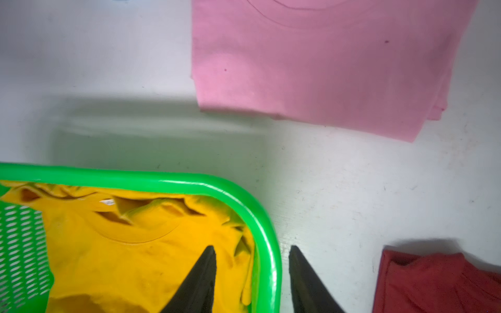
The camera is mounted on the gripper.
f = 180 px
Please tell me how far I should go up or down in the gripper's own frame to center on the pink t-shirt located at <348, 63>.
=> 86 mm up
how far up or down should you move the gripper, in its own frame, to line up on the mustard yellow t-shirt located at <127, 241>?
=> 108 mm down
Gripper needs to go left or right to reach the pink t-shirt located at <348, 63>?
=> Right
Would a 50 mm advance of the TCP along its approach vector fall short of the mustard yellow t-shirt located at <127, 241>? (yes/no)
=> Yes
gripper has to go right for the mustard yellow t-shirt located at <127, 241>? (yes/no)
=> No
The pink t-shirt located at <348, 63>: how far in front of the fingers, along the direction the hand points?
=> 143 mm
